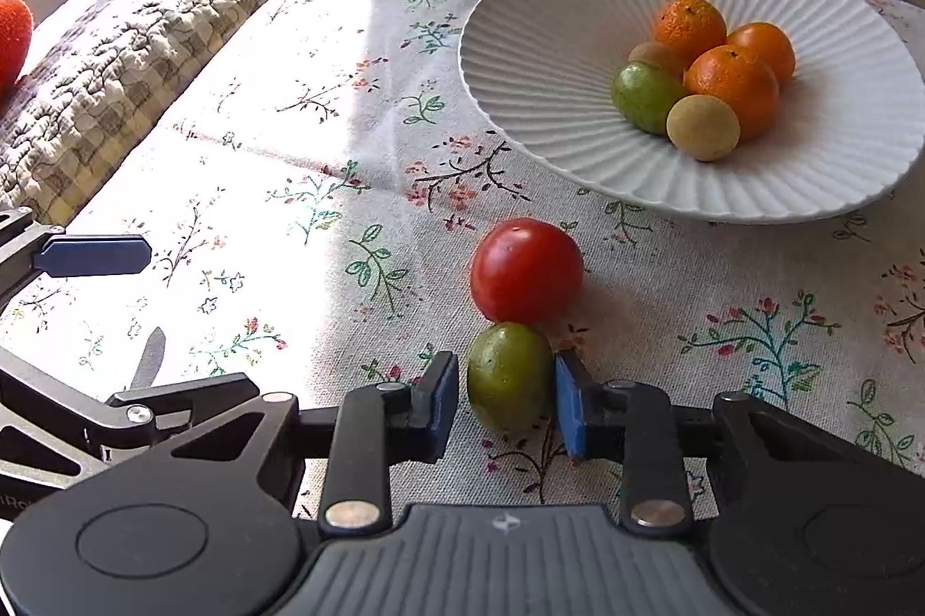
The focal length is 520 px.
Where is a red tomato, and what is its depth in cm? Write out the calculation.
Pixel: (526, 270)
Endpoints: (471, 266), (582, 276)
Size in pixels = √((582 - 471)² + (276 - 266)²) = 111 px
Physical size ≈ 3.6 cm
Depth = focal length × physical size / size in pixels = 520 × 3.6 / 111 = 16.9 cm
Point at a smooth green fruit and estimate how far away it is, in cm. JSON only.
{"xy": [510, 371], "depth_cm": 13.2}
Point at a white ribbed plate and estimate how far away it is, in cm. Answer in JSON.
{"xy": [545, 42], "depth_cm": 23.4}
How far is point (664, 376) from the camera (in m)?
0.160
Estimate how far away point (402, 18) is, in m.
0.311
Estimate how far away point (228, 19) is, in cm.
35.5
